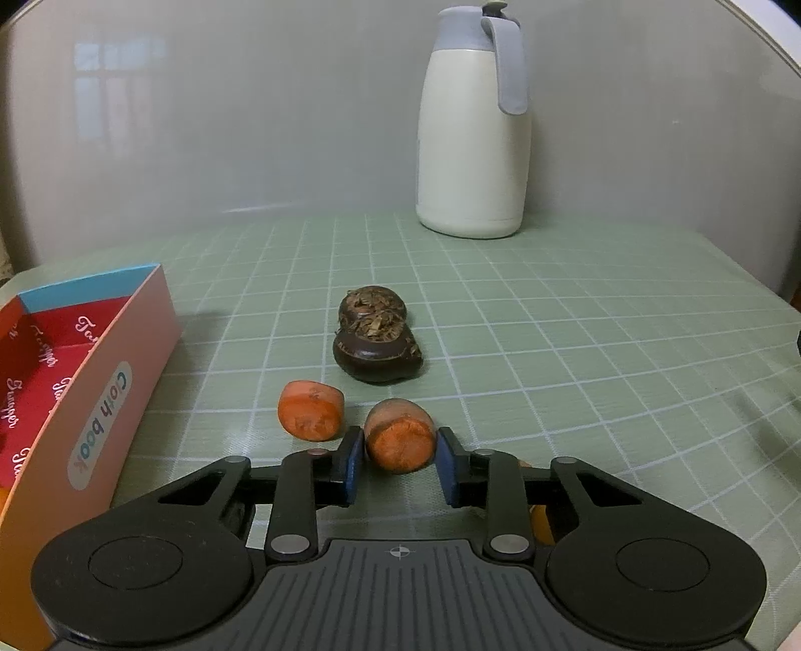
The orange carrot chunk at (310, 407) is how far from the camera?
6.4 inches
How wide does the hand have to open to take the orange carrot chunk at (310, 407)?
1.2 inches
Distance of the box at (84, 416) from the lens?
4.8 inches
